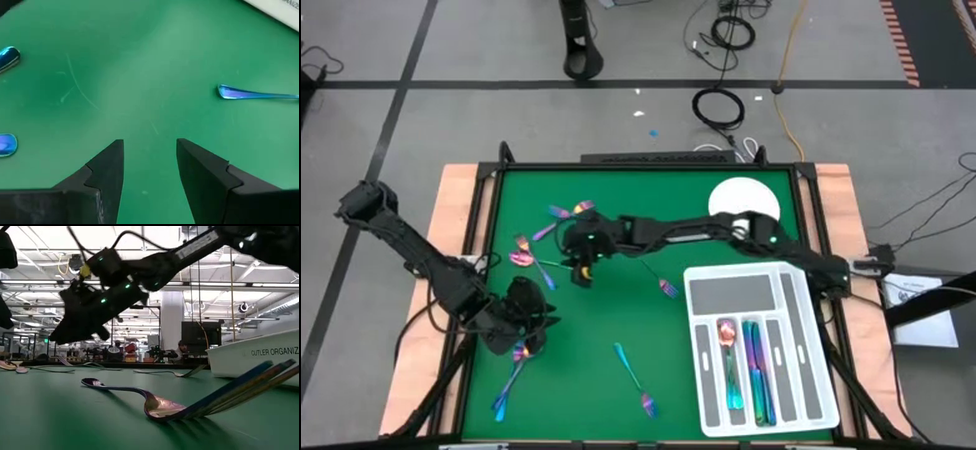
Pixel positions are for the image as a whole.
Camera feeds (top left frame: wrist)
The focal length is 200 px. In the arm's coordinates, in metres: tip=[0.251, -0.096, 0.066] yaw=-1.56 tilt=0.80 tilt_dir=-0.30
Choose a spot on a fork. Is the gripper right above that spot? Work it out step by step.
Fork: at (273, 97)
Going straight down, the gripper lands at: (116, 168)
Gap right in the image ≈ 0.206 m
Gap up in the image ≈ 0.098 m
Image right, in the arm's axes = (cos(yaw), sin(yaw)) = (cos(-1.56), sin(-1.56)) = (0.011, -1.000)
Image up, in the arm's axes = (-sin(yaw), cos(yaw)) = (1.000, 0.011)
Move = gap right × image right + gap up × image up = 0.206 × (0.011, -1.000) + 0.098 × (1.000, 0.011) = (0.100, -0.205) m
New position = tip + move = (0.251, -0.096) + (0.100, -0.205) = (0.351, -0.301) m
Distance to move = √(0.100² + (-0.205)²) = 0.228 m
Lined up (within 0.02 m)? 0.228 ≥ 0.02, so no
